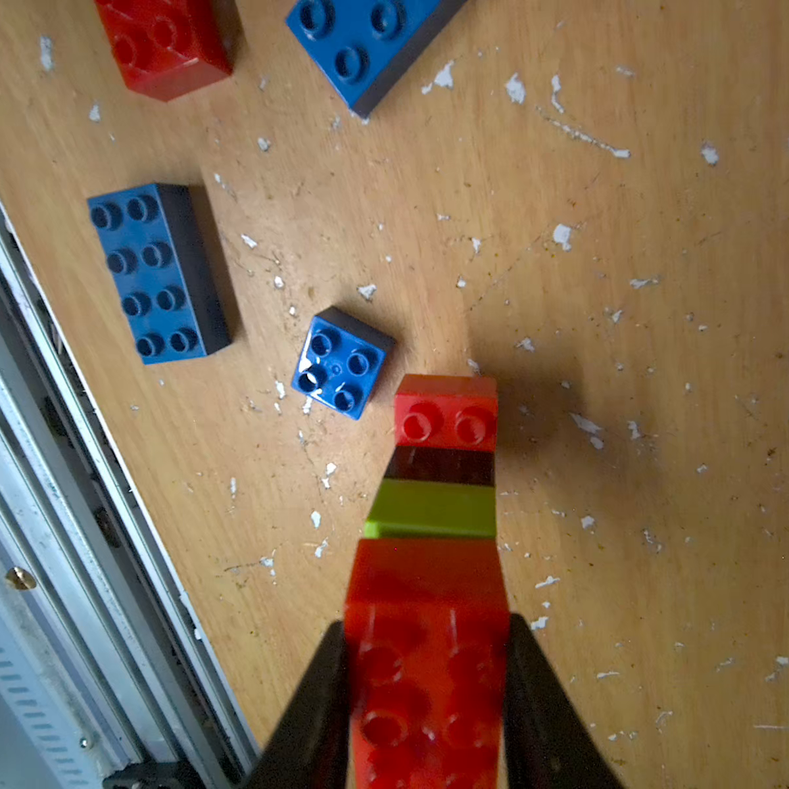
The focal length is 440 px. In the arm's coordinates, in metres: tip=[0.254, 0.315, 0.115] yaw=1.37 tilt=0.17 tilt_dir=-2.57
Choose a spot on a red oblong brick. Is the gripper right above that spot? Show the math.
Red oblong brick: pixel (423, 580)
Going straight down, the gripper lands at: (414, 643)
Error right in the image ~ 0.002 m
Error up in the image ~ 0.019 m
Image right, in the arm's axes = (cos(yaw), sin(yaw)) = (cos(1.37), sin(1.37)) = (0.199, 0.980)
Image up, in the arm's axes = (-sin(yaw), cos(yaw)) = (-0.980, 0.199)
Move = error right * image right + error up * image up = 0.002 * (0.199, 0.980) + 0.019 * (-0.980, 0.199) = (-0.018, 0.006) m
Target = tip + move = (0.254, 0.315) + (-0.018, 0.006) = (0.236, 0.321) m
Distance to move = sqrt((-0.018)**2 + 0.006**2) = 0.019 m
Lined up (within 0.02 m)? 0.019 < 0.02, so yes
